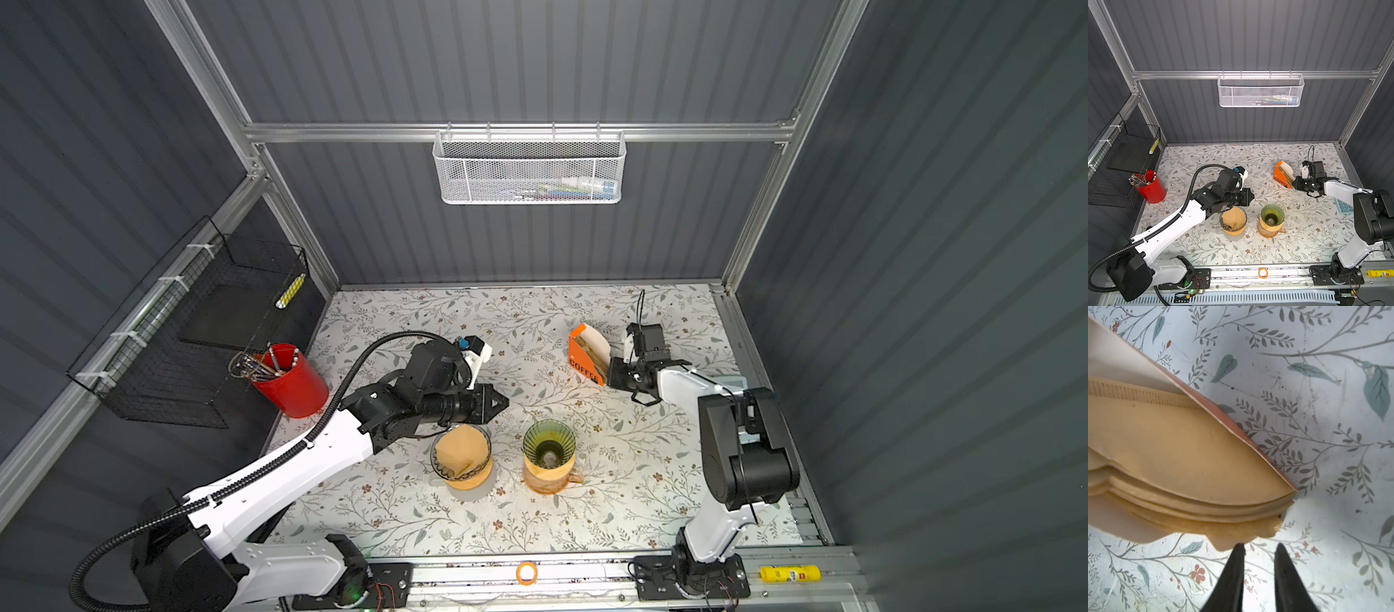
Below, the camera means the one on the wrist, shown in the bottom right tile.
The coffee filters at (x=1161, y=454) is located 7.1 centimetres from the end effector's fingertips.
